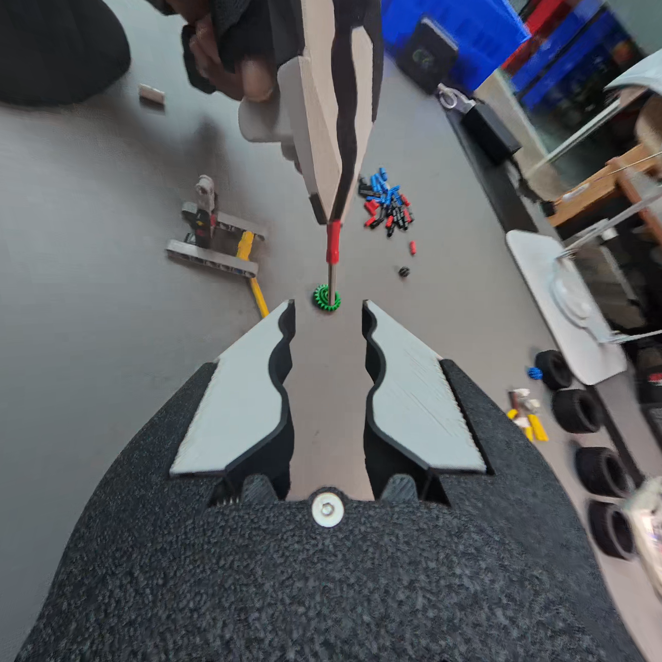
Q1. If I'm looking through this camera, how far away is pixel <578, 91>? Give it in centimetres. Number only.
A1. 347.7

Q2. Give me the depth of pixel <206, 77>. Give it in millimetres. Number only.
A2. 179

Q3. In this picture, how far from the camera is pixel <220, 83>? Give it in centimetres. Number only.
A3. 17.8

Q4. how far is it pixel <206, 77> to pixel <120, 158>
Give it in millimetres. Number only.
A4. 76

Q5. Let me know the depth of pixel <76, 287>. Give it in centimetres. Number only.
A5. 14.5

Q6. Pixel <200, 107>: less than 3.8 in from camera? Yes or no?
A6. no

